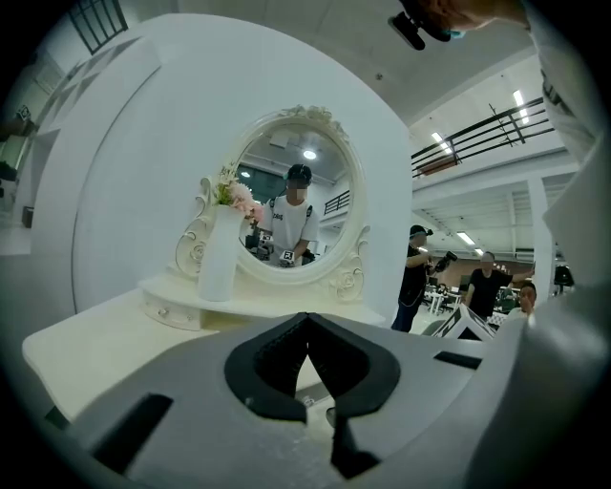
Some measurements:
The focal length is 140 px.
Query: what is distance of the spot at (288, 282) to the camera
a) 44.5cm
b) 10.9cm
c) 22.1cm
Result: a
Query: the depth at the spot at (259, 288)?
a) 66.0cm
b) 26.9cm
c) 42.1cm
d) 17.2cm
Result: c
Query: Tell me how far it is between the spot at (287, 162) and the spot at (410, 209).
a) 67.1cm
b) 134.1cm
c) 268.3cm
d) 536.6cm
Result: a
Query: What's the z-distance of the spot at (347, 324) from the camera?
a) 38.7cm
b) 18.3cm
c) 4.1cm
d) 8.7cm
Result: d
